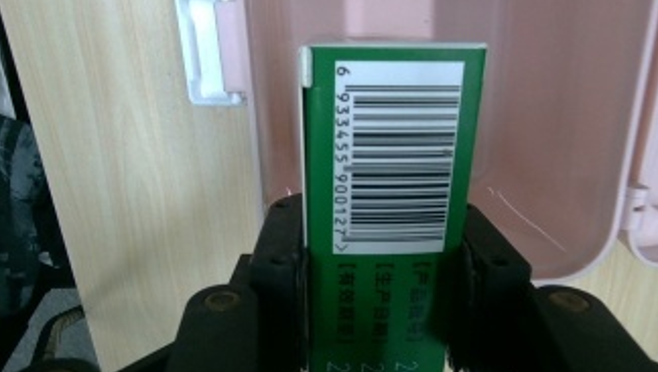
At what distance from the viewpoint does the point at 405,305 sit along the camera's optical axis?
0.083 m

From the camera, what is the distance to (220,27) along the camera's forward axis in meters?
0.163

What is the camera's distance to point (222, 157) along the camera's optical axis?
0.307 metres

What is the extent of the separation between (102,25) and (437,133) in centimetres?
27.7

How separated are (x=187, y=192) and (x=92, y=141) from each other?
7.1 cm

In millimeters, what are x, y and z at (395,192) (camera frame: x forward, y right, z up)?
(76, 11, -1)

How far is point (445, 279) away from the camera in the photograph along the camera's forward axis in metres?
0.082

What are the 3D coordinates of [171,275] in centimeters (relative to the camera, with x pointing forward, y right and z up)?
(33.4, -12.0, -6.8)

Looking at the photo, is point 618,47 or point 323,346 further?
point 618,47

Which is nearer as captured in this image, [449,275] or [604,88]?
[449,275]

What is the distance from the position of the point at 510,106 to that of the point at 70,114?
29.2cm

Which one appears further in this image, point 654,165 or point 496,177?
point 496,177

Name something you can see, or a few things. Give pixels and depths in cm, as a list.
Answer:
- carton [395, 173]: 7.5 cm

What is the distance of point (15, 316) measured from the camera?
0.504m

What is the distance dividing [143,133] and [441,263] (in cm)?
26.8

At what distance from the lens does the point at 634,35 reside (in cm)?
17.7

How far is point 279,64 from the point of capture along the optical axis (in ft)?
0.951

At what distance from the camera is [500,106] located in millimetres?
300
